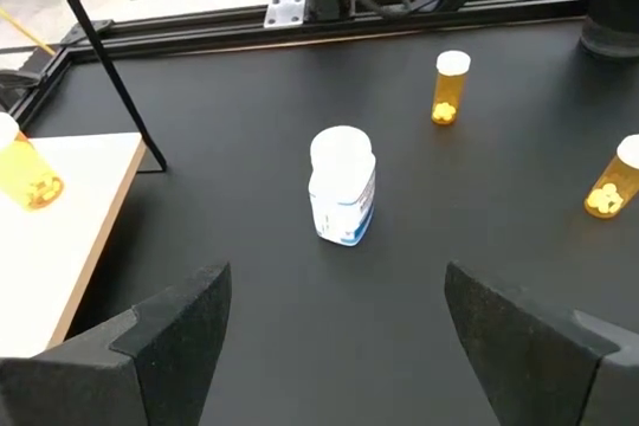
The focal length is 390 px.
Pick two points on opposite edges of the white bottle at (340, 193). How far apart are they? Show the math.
Real size ≈ 9.0 cm
Endpoints: (338, 243), (345, 125)
Size in pixels = √((345 − 338)² + (243 − 125)²) = 118 px
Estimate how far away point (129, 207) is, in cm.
36.1
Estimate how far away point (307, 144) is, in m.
0.378
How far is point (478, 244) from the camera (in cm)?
28.9
